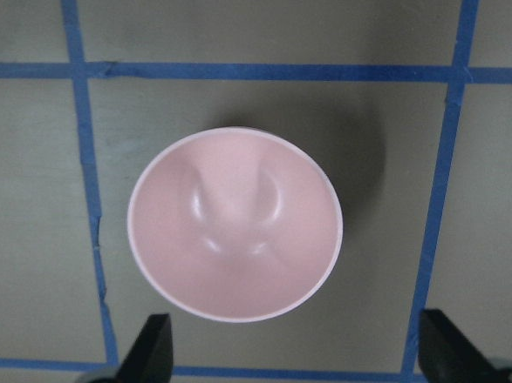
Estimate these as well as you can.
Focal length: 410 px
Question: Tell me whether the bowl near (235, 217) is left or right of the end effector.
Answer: Left

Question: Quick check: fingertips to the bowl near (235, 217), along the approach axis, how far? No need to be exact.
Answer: Roughly 12 cm

